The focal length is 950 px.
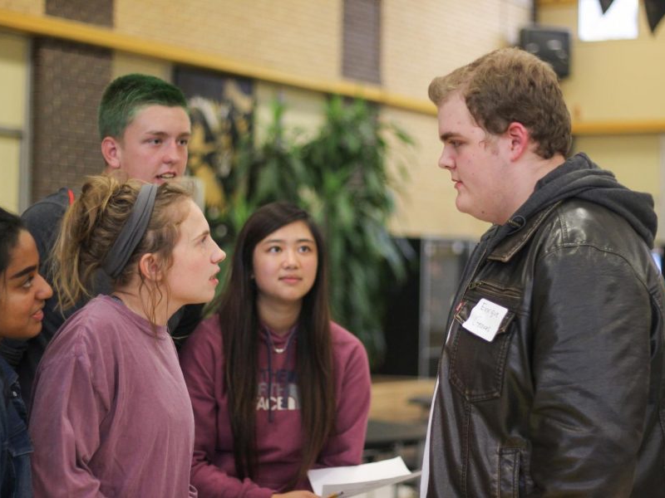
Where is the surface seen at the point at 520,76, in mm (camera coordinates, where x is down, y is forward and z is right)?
(-316, 1738, 345)

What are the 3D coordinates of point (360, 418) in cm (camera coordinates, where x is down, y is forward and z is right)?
(51, 285, 8)

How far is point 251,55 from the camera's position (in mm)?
8977

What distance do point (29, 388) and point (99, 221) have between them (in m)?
0.48

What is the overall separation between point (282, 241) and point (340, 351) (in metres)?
0.38

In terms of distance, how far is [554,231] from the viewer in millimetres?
1671

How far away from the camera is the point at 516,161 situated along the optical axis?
5.86ft

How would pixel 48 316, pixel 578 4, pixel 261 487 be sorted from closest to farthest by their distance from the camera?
pixel 48 316 < pixel 261 487 < pixel 578 4

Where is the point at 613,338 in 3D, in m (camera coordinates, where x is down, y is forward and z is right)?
(0.15, 1.58, 0.47)

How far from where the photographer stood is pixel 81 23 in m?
7.48

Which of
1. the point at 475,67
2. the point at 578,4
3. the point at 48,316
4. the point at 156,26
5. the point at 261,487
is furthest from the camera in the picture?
the point at 578,4

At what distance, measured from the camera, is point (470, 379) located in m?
1.72

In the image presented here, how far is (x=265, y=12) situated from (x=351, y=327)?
3.19m

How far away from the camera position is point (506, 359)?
1.67 meters

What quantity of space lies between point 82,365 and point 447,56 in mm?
10088

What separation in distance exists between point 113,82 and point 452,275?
8.06m

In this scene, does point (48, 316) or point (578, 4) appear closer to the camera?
point (48, 316)

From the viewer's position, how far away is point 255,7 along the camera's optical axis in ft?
29.5

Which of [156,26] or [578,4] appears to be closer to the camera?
[156,26]

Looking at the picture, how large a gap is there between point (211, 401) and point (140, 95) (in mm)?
886

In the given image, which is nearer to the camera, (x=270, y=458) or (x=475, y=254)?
(x=475, y=254)

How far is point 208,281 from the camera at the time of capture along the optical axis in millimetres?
2083

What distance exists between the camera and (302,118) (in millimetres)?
9668
